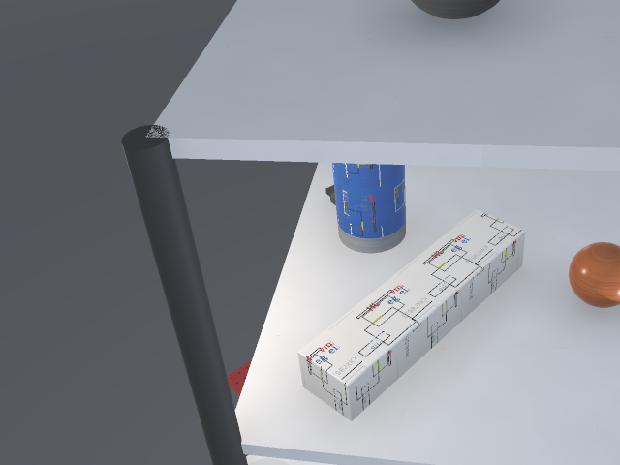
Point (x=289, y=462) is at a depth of one hundred two centimetres.
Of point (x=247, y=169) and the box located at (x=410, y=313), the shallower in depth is the box located at (x=410, y=313).
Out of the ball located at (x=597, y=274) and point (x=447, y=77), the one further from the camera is the ball located at (x=597, y=274).
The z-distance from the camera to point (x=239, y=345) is two hundred fifteen centimetres.
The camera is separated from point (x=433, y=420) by forty-nine centimetres.
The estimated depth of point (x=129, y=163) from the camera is thirty-six centimetres.
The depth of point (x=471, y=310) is fifty-six centimetres.
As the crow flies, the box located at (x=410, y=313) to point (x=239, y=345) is one hundred sixty-seven centimetres.
